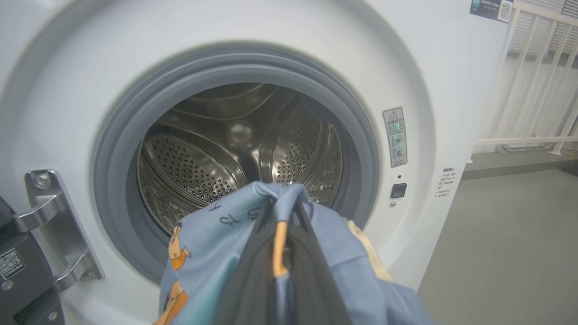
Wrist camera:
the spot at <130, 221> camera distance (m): 0.221
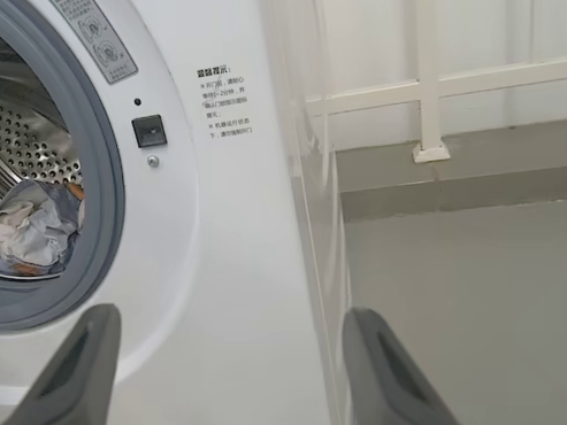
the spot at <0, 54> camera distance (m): 0.651
